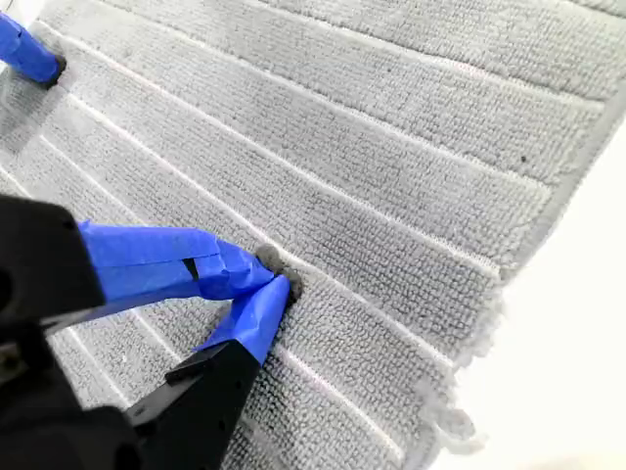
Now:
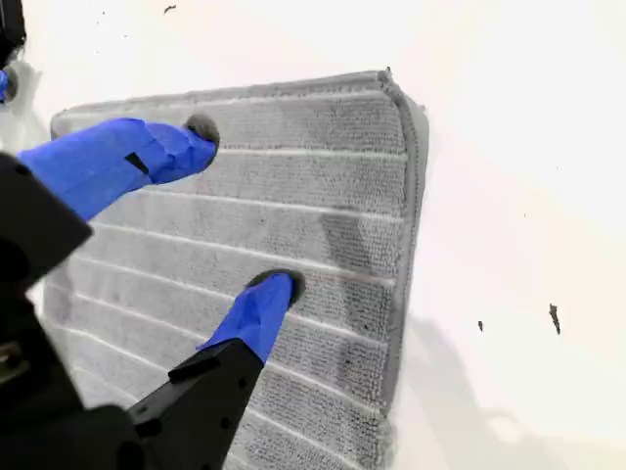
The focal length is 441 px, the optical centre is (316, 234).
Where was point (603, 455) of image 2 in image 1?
[358, 434]
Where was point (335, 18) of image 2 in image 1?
out of view
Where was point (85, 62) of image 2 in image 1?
out of view
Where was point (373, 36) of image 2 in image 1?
out of view
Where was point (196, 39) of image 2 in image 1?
out of view
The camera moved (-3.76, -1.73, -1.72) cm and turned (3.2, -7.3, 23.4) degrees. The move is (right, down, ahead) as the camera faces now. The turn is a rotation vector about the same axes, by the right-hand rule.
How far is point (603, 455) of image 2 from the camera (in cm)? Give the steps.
Same point in image 1: (358, 434)
Lens distortion: small
With the camera's turn undone = (358, 434) rotated by (-3.2, 7.3, -23.4) degrees = (503, 424)
Disparity in x = 503 - 603 = -100 px
Pixels from centre = 503 - 316 = 187 px
Depth = (focal length · move right - pixels from centre · move ahead) / disparity = (441 · (-3.76) - 187 · (-1.72)) / (-100) = (-1658.16 - (-321.64)) / (-100) = -1336.52 / (-100) = 13.4 cm
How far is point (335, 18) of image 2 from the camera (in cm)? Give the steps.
Same point in image 1: out of view, so can't triangulate
Estimated depth ≈ 18.8 cm
